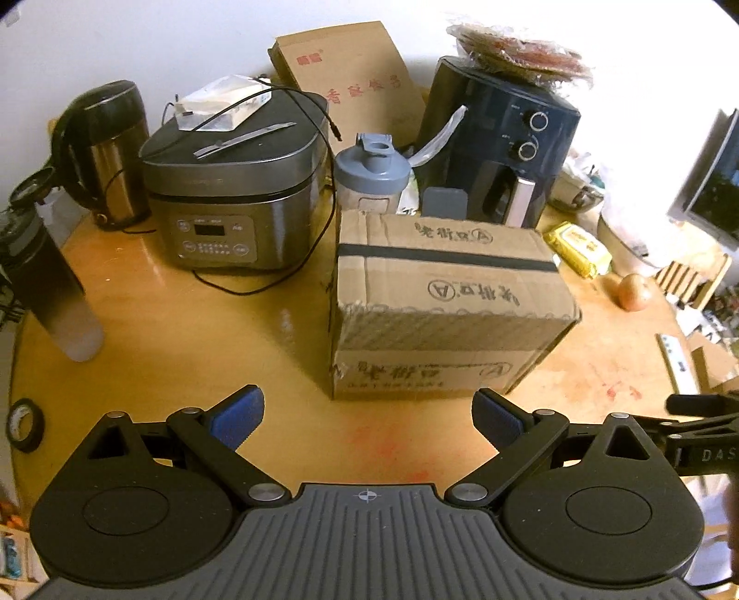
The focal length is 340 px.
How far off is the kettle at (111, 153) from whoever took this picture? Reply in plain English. In this image, the depth of the kettle at (111, 153) is roughly 41.4 cm.
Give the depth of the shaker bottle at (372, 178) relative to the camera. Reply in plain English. The distance from the camera to the shaker bottle at (372, 178) is 36.9 cm.
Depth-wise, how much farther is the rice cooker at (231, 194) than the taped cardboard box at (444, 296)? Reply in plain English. The range offset of the rice cooker at (231, 194) beyond the taped cardboard box at (444, 296) is 6.7 cm.
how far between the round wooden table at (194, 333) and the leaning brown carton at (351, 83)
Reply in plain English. In the real scene, the round wooden table at (194, 333) and the leaning brown carton at (351, 83) are separated by 55.2 cm, point to point.
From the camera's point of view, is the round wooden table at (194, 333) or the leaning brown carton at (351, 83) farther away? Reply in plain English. Of the leaning brown carton at (351, 83) and the round wooden table at (194, 333), the more remote from the camera is the leaning brown carton.
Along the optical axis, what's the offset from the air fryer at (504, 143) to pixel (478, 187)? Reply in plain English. Along the optical axis, pixel (478, 187) lies beyond the air fryer at (504, 143) by 8.5 cm.
